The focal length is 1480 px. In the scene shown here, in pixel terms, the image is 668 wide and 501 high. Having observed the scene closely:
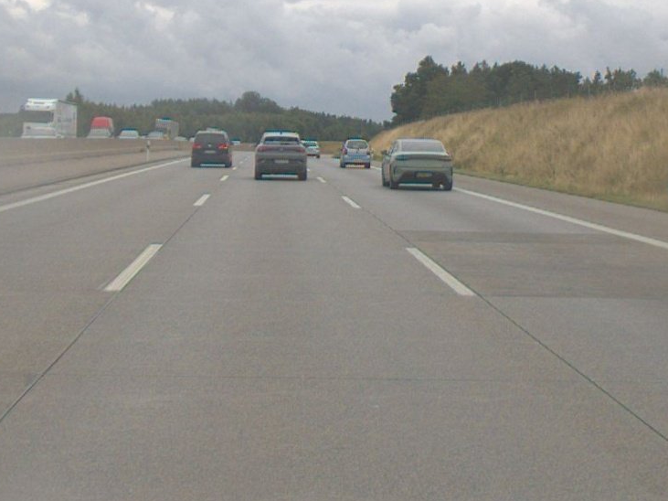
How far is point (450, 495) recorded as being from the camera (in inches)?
252

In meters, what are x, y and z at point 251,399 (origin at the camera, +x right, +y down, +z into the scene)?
(-0.48, 0.82, 8.68)

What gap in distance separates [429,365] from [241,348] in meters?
1.41

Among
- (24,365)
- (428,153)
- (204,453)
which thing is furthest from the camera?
(428,153)

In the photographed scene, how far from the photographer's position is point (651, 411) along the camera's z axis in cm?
848

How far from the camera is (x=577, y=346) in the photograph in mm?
11098

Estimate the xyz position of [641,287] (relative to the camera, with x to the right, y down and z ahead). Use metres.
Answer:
(3.21, 0.36, 15.51)

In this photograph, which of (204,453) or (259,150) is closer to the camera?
(204,453)

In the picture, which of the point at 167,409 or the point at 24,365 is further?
the point at 24,365

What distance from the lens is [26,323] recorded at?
38.5 ft

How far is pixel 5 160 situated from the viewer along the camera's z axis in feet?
157

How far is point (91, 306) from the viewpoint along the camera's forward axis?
13007 millimetres

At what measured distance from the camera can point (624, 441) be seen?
7.75 m

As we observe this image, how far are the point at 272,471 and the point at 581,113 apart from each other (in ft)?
228

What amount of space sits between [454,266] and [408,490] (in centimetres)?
1117

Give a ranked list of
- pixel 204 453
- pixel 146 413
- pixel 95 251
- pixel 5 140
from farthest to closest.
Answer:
pixel 5 140, pixel 95 251, pixel 146 413, pixel 204 453

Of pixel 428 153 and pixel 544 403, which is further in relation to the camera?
pixel 428 153

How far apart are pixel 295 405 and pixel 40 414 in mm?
1442

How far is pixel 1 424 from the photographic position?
25.6 ft

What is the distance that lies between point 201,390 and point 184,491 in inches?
97.6

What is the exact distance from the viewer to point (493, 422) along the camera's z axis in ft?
26.5

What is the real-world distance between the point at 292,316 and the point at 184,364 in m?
2.67

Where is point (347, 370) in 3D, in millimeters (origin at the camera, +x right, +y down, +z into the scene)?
(85, 739, 9665)
